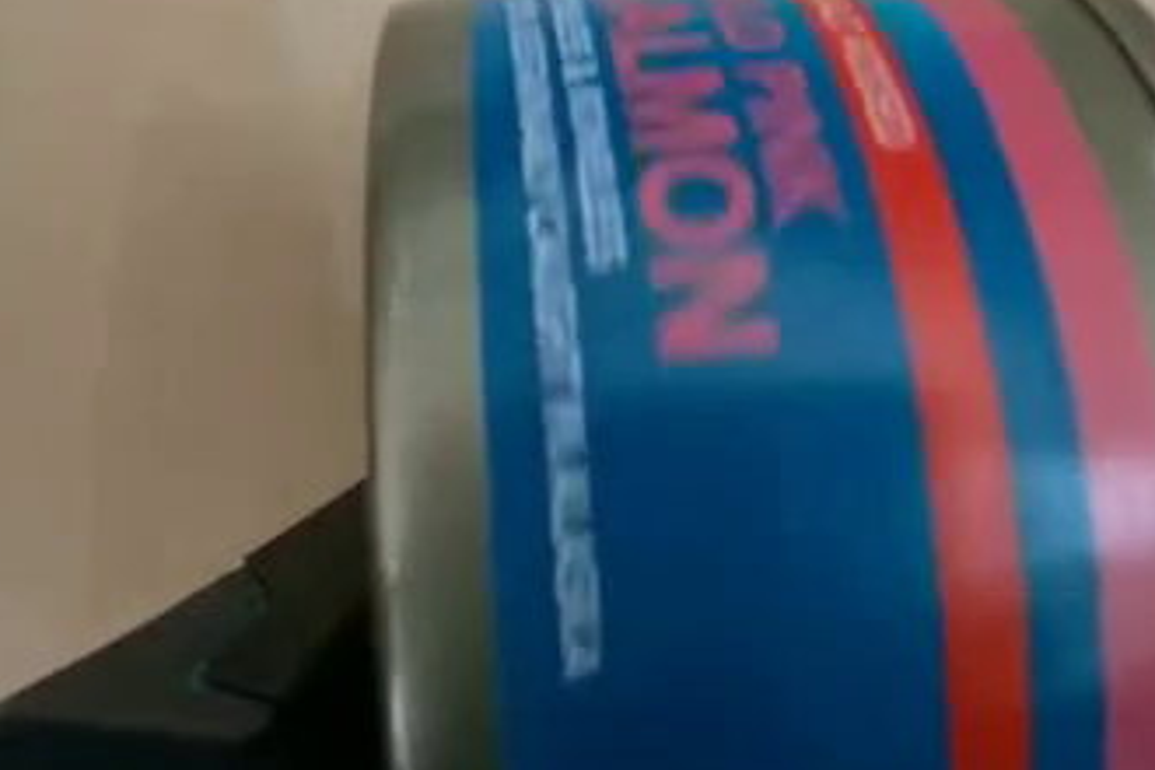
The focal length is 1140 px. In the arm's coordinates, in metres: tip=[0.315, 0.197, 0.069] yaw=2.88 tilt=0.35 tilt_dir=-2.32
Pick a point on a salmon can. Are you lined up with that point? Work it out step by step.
Salmon can: pixel (841, 428)
Going straight down, the gripper lands at: (736, 465)
Error right in the image ≈ -0.009 m (measured in the arm's xy plane; from this camera angle, the point appears right of the landing spot)
Error up in the image ≈ 0.014 m
Image right, in the arm's axes = (cos(yaw), sin(yaw)) = (cos(2.88), sin(2.88)) = (-0.966, 0.259)
Image up, in the arm's axes = (-sin(yaw), cos(yaw)) = (-0.259, -0.966)
Move = error right × image right + error up × image up = -0.009 × (-0.966, 0.259) + 0.014 × (-0.259, -0.966) = (0.005, -0.016) m
New position = tip + move = (0.315, 0.197) + (0.005, -0.016) = (0.320, 0.181) m
Length of the move = √(0.005² + (-0.016)²) = 0.017 m
Lined up (within 0.02 m)? 0.017 < 0.02, so yes
